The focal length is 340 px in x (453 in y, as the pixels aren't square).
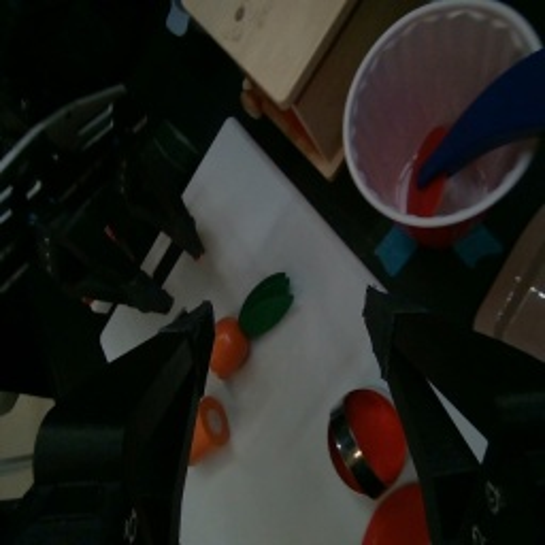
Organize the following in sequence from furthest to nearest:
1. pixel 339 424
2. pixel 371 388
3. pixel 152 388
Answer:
pixel 371 388 > pixel 339 424 > pixel 152 388

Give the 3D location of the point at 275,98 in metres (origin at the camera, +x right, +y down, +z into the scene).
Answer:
(0.001, -0.088, 0.229)

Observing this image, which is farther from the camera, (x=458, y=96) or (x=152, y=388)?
(x=458, y=96)

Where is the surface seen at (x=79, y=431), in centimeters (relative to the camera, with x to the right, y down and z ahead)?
(-4.2, 2.6, 7.1)

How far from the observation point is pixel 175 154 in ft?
1.278

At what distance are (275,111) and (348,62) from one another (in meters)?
0.112

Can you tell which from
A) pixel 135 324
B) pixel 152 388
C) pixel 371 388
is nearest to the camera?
pixel 152 388

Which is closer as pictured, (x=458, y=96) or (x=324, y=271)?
(x=458, y=96)

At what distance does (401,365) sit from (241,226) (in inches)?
10.13

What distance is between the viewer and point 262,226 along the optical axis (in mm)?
345

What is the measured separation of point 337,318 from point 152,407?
0.225m

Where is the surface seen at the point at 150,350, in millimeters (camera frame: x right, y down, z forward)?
(-38, 18, 101)

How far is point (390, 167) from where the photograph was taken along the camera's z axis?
0.863 feet

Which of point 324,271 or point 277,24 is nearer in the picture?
point 277,24

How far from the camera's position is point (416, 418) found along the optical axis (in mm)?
111

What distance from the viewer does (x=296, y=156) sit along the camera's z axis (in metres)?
0.343

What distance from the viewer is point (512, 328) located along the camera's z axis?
232 millimetres

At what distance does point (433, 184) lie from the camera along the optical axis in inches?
9.33

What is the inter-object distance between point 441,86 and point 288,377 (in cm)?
20.9

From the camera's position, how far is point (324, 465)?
10.79 inches

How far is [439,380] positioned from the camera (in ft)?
0.303

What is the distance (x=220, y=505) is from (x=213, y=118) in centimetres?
32.2

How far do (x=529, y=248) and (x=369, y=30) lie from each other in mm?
162
